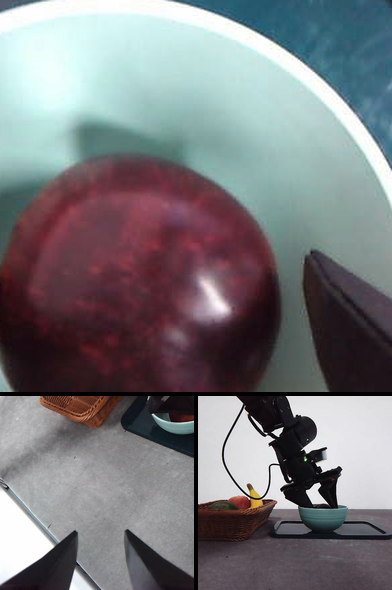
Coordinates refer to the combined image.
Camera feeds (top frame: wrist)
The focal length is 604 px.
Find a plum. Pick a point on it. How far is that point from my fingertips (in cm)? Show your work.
Where the fingertips would meet: at (154, 271), depth: about 12.3 cm
Plum: at (138, 292), depth: about 10.2 cm
Ahead = object depth - fingertip depth = 10.2 - 12.3 = -2.1 cm
Right of the fingertips: about -0.3 cm
Down from the fingertips: about -0.1 cm
Total distance = sqrt(ahead^2 + right^2 + down^2) = sqrt((-2.1)^2 + (-0.3)^2 + (-0.1)^2) = 2.1 cm
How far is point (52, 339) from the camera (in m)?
0.103
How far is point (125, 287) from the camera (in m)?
0.103
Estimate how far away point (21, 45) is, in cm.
12.9
